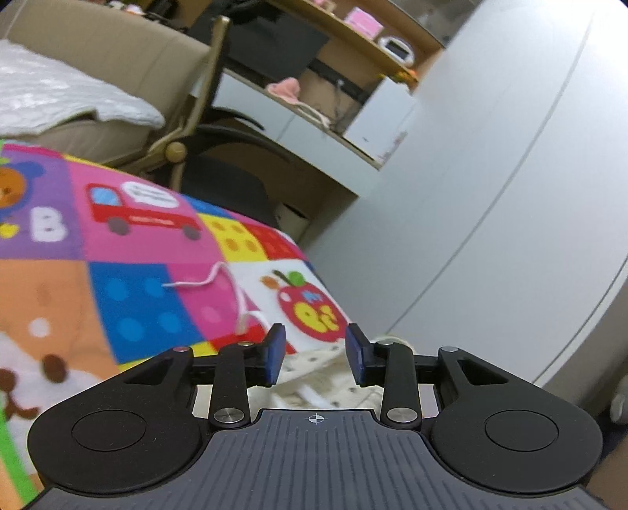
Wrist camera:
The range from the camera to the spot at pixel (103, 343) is 17.2 centimetres.
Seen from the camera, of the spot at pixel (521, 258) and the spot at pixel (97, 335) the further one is the spot at pixel (521, 258).
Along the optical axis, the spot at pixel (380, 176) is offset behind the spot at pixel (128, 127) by 52.4 centimetres.
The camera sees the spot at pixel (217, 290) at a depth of 31.8 centimetres.
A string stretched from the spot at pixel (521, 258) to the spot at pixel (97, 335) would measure 67.0 centimetres.
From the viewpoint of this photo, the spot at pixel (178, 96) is 98.1 centimetres away.
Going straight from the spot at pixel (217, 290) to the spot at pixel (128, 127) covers 76.8 centimetres.
